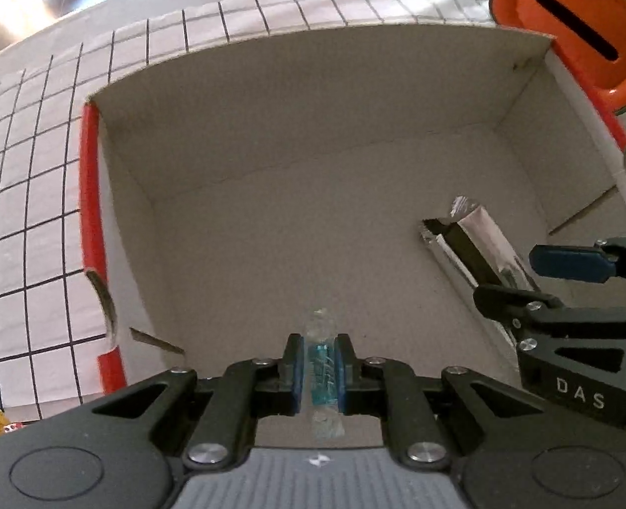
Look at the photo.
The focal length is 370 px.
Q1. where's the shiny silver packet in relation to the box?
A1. the silver packet is lying inside the open cardboard box.

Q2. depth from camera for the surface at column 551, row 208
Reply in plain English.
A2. Roughly 22.9 cm.

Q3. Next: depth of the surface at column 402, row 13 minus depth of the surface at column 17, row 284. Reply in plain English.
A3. The gap is 11.3 cm.

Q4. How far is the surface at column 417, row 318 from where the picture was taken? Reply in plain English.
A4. About 21.6 cm from the camera.

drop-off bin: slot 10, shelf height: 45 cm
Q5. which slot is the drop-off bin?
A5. the drop-off bin is slot 10.

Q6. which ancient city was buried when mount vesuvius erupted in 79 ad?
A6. pompeii was buried by the eruption of mount vesuvius.

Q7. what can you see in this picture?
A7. there's an open cardboard box, a silver packet, a small clear and teal item, black gripper parts, a white cloth with a dark grid and part of an orange object.

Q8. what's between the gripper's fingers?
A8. a small clear and teal wrapped item

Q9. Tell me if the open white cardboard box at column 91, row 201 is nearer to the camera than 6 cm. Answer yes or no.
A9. no

